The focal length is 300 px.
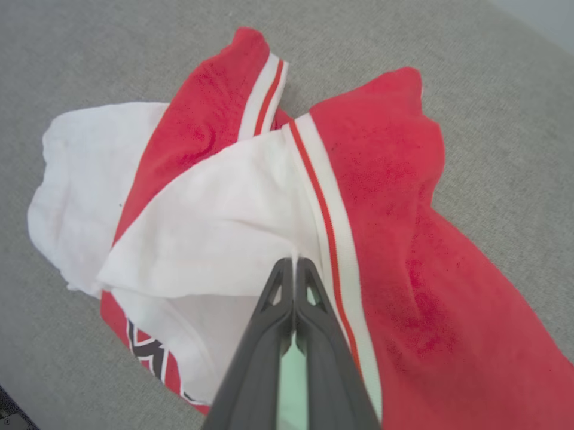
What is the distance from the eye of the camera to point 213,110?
159mm

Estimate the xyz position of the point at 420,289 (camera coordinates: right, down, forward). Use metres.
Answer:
(0.070, 0.039, 0.150)

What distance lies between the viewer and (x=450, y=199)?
0.613 ft

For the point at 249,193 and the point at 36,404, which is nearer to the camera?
the point at 249,193

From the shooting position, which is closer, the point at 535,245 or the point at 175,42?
the point at 535,245

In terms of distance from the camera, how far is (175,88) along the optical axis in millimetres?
209

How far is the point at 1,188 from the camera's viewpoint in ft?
0.652

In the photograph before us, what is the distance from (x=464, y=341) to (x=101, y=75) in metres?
0.283

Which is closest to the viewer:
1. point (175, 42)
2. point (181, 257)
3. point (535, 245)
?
point (181, 257)

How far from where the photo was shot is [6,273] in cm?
18.6

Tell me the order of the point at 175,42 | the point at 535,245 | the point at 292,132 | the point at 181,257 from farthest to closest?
the point at 175,42 > the point at 535,245 > the point at 292,132 > the point at 181,257

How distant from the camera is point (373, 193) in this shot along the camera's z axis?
0.143 metres

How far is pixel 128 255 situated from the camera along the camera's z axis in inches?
5.18

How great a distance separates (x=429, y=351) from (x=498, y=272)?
61mm

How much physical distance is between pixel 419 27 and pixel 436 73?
48 millimetres

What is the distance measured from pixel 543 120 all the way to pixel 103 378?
342 mm

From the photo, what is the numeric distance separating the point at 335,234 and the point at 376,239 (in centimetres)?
2.0

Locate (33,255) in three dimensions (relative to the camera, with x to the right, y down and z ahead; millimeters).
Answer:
(-163, 26, 186)

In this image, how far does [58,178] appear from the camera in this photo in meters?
0.183

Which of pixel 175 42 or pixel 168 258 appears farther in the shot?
pixel 175 42

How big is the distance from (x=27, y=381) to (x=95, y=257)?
0.094m

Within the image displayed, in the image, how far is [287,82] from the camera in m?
0.211

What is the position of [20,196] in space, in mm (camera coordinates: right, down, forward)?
(-179, -12, 196)
